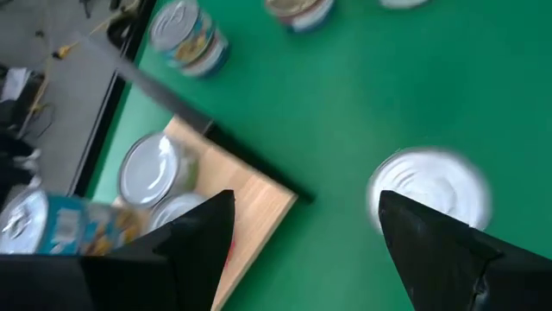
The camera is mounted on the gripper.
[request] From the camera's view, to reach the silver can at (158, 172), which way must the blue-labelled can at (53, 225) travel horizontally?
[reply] Right
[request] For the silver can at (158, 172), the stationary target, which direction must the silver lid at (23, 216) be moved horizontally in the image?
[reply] Right
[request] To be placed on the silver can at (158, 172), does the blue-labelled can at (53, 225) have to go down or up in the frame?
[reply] Up
